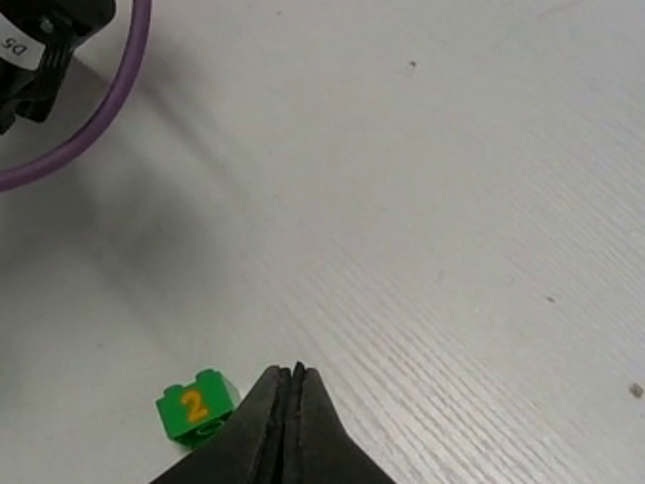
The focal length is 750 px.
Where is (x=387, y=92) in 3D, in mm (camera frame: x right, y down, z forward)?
(35, -80, 413)

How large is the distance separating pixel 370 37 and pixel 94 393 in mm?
245

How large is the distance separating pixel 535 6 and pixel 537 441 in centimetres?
24.0

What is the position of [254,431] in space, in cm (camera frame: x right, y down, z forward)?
(-1.0, 2.7, 10.5)

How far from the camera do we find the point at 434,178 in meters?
0.39

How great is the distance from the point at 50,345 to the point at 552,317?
0.25 m

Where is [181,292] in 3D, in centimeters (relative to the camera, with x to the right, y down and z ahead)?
(-7.2, 2.6, 38.0)

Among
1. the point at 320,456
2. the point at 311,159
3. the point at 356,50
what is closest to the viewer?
the point at 320,456

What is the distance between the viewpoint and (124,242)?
398 mm

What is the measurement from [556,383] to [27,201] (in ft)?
0.98

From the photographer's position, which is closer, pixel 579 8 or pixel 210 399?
pixel 210 399

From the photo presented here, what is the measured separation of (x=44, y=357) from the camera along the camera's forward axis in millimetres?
376

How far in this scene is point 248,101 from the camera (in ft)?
1.40

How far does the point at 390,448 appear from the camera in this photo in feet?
1.08

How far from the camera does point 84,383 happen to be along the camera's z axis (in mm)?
366

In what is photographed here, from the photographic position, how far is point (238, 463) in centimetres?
9.2

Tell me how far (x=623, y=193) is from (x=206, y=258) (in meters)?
0.21

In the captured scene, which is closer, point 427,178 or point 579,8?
point 427,178

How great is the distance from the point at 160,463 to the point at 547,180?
233mm

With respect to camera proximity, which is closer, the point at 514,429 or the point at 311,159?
the point at 514,429

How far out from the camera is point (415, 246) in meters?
0.37

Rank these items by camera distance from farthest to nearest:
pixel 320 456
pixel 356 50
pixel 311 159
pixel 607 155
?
1. pixel 356 50
2. pixel 311 159
3. pixel 607 155
4. pixel 320 456

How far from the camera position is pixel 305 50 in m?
0.43
